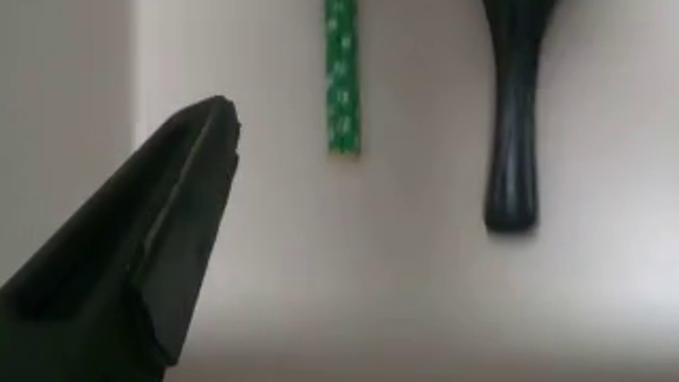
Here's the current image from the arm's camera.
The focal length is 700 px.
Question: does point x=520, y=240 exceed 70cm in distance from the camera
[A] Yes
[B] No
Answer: B

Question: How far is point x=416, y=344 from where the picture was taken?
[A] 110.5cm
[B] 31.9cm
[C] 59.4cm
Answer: B

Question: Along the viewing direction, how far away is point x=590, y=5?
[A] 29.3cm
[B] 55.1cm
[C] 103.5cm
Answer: A

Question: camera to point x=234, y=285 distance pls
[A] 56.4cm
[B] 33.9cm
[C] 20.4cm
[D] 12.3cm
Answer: B

